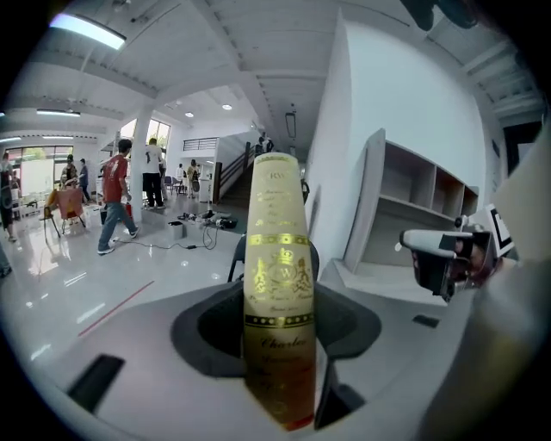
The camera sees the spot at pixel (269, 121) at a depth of 279.9 cm.
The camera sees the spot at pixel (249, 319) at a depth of 7.2 cm.
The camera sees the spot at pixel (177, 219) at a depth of 192.6 cm.
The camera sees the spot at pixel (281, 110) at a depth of 241.5 cm.
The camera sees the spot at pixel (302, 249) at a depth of 8.7 cm.
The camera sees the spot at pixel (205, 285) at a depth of 113.7 cm.
